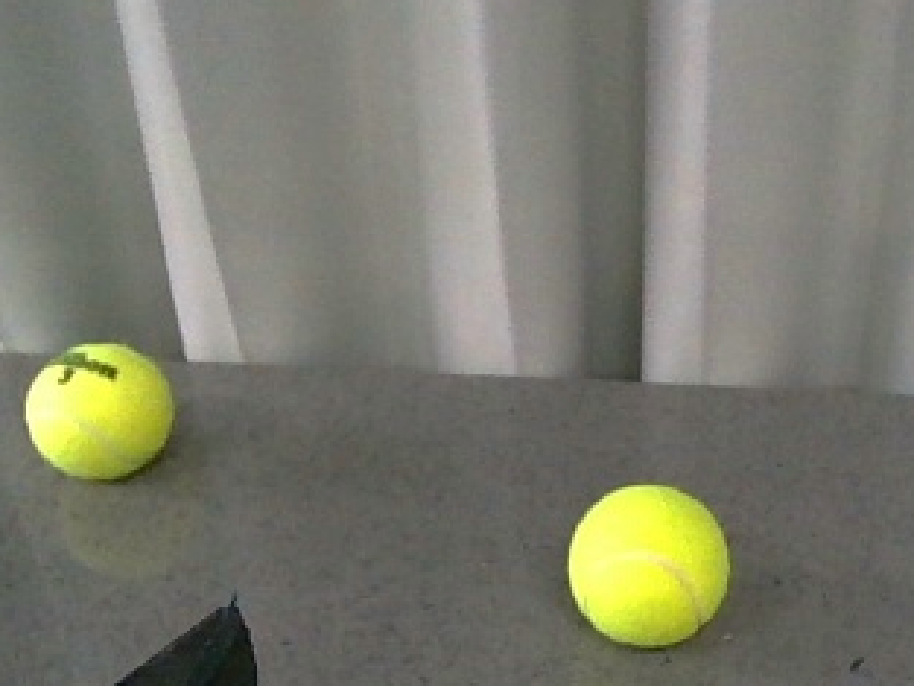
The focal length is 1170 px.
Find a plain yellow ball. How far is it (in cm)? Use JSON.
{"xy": [103, 410], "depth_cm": 56.7}
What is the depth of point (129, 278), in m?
0.725
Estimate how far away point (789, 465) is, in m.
0.617
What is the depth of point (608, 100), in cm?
63.5
